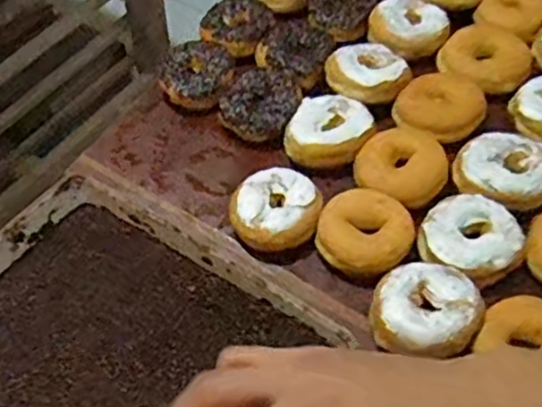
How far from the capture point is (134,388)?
650mm

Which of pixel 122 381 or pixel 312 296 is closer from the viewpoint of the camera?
pixel 122 381

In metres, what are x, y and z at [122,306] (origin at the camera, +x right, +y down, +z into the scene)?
(-0.151, 0.104, 0.703)

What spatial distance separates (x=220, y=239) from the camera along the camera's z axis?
77.4 cm

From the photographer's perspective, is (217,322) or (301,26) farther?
(301,26)

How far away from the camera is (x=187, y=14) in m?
2.602

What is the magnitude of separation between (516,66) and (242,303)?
1.577 feet

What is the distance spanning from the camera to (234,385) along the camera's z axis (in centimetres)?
32.8

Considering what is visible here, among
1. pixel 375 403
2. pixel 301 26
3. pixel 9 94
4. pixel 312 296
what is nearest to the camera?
pixel 375 403

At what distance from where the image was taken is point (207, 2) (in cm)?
259.1

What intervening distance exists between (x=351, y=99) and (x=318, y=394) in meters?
0.577

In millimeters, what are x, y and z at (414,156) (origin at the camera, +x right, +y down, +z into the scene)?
(158, -52, 799)

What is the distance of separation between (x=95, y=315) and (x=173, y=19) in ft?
6.730

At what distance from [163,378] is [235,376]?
0.345 meters

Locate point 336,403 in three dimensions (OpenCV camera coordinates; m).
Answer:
(0.029, 0.089, 0.315)

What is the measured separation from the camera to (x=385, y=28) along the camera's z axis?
938 mm

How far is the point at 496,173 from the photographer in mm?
779

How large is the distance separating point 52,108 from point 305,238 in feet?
3.984

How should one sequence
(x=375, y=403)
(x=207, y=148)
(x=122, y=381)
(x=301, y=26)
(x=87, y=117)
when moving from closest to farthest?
1. (x=375, y=403)
2. (x=122, y=381)
3. (x=207, y=148)
4. (x=301, y=26)
5. (x=87, y=117)

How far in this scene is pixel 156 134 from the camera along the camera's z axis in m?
0.868

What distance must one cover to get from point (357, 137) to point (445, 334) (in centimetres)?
25.9

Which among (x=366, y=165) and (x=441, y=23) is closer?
(x=366, y=165)

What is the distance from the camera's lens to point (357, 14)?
95.9cm
